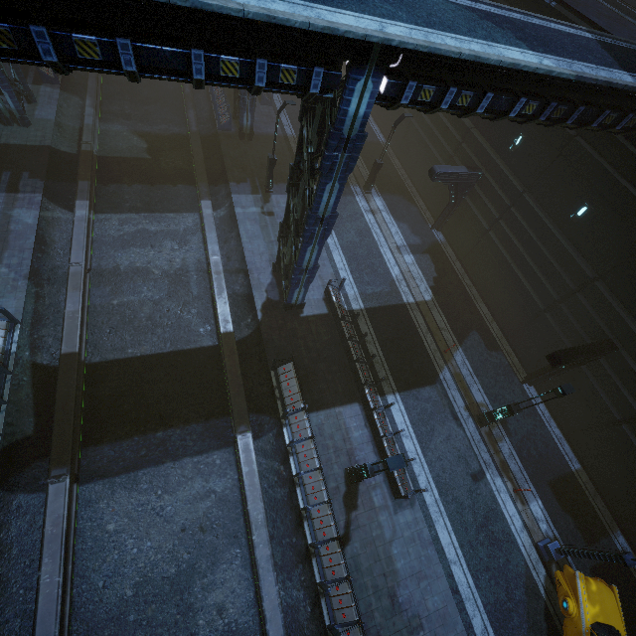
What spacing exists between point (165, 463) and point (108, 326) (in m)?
7.23

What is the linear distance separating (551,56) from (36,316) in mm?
21530

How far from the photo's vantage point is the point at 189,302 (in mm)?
17188

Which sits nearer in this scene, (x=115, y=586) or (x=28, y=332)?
(x=115, y=586)

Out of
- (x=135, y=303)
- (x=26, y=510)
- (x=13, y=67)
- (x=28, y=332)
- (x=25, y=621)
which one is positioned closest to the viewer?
(x=25, y=621)

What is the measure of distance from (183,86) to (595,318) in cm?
3272

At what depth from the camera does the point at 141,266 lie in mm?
17625

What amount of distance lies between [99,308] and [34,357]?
336 centimetres

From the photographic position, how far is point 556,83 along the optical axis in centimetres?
931

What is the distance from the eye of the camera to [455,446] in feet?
50.4

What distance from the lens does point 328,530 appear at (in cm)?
1185

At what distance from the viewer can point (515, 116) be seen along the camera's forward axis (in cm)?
1055

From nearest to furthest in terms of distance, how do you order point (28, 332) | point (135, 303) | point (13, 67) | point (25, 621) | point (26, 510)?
1. point (25, 621)
2. point (26, 510)
3. point (28, 332)
4. point (135, 303)
5. point (13, 67)

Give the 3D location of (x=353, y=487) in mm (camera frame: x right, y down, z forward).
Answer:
(1486, 7135, 13391)

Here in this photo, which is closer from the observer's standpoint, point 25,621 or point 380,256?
point 25,621

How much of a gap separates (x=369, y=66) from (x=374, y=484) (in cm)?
1462

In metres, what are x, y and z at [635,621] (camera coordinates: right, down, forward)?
(13.26, 12.68, 13.28)

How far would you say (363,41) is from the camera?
7215mm

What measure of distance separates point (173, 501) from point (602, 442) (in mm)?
19877

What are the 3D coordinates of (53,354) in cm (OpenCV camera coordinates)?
(-1180, 162, 1416)

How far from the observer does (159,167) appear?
21844mm

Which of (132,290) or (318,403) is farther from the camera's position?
(132,290)

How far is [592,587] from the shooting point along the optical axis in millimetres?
11992
